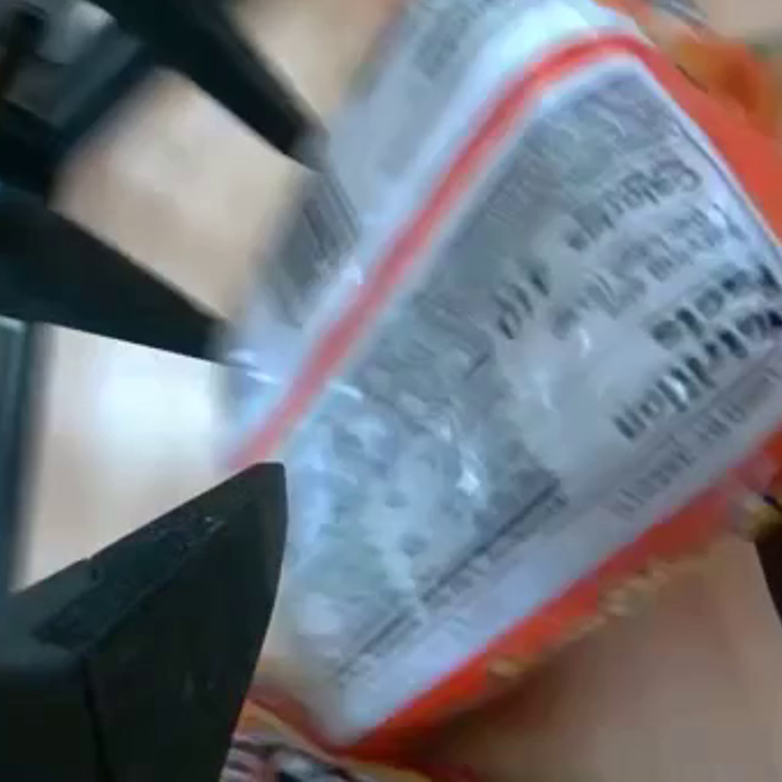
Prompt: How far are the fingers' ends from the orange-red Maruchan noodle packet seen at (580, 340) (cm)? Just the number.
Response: 3.0

